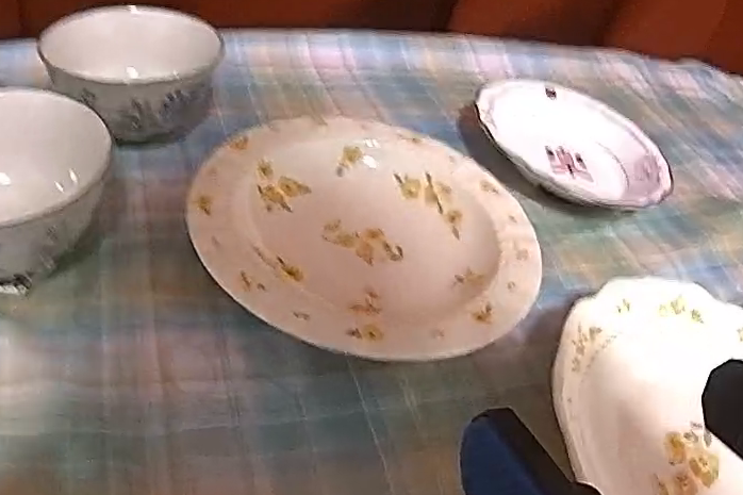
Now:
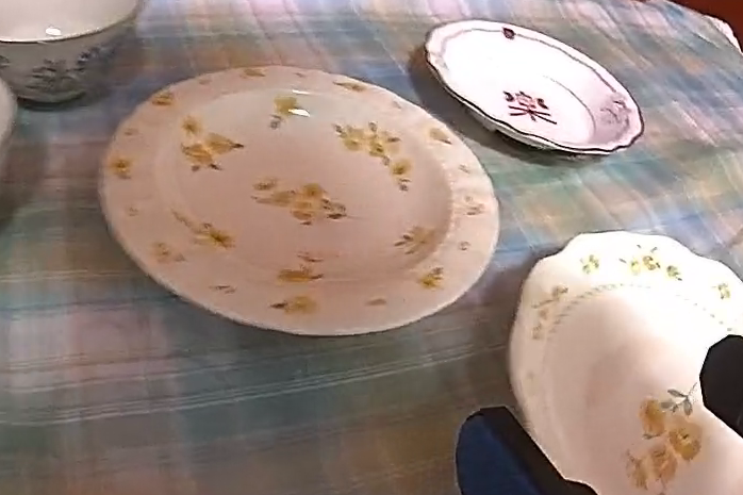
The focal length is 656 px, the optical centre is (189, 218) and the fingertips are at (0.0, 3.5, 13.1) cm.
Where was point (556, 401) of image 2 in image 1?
[592, 429]
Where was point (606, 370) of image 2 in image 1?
[636, 404]
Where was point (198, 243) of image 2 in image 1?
[275, 275]
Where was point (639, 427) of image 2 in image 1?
[664, 454]
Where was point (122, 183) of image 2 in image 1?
[205, 218]
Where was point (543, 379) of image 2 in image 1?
[580, 408]
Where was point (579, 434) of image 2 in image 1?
[613, 459]
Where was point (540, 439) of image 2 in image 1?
[578, 461]
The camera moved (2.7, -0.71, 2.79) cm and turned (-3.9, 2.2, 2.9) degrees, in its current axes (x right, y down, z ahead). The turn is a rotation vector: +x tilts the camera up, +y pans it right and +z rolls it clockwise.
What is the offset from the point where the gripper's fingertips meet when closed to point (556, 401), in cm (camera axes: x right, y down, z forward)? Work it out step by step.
Same point in image 1: (592, 429)
Lens distortion: too large to triangulate
Estimated depth: about 24.9 cm
Right of the camera: about 16.2 cm
Down from the camera: about 8.1 cm
From the fingertips = (right, down, depth) - fingertips = (16.2, 8.1, 24.9) - (0.0, 3.5, 13.1) = (16.2, 4.6, 11.8) cm
Would the fingertips close on that exact spot? no
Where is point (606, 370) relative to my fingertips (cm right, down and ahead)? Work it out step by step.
Same point in image 1: (636, 404)
Lens distortion: too large to triangulate
Estimated depth: about 26.4 cm
Right of the camera: about 20.1 cm
Down from the camera: about 7.3 cm
From the fingertips = (right, down, depth) - fingertips = (20.1, 7.3, 26.4) - (0.0, 3.5, 13.1) = (20.1, 3.8, 13.3) cm
Would the fingertips close on that exact spot? no
